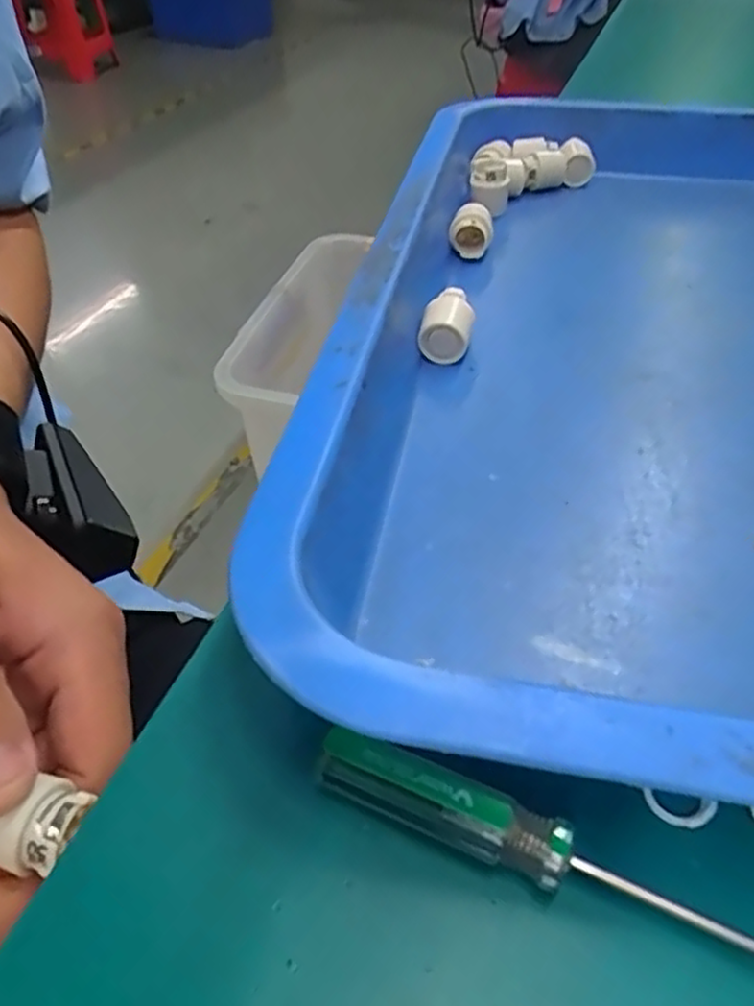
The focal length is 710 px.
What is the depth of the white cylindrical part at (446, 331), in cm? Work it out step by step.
Endpoints: (456, 287), (437, 364)
Actual size: about 3.3 cm
Apparent size = sqrt((456 - 437)^2 + (364 - 287)^2) = 79 px
Distance from the camera = focal length * actual size / apparent size = 710 * 3.3 / 79 = 29.7 cm
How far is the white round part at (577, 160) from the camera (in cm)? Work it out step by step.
Endpoints: (574, 137), (579, 188)
Actual size: about 3.0 cm
Apparent size = sqrt((579 - 574)^2 + (188 - 137)^2) = 51 px
Distance from the camera = focal length * actual size / apparent size = 710 * 3.0 / 51 = 41.8 cm
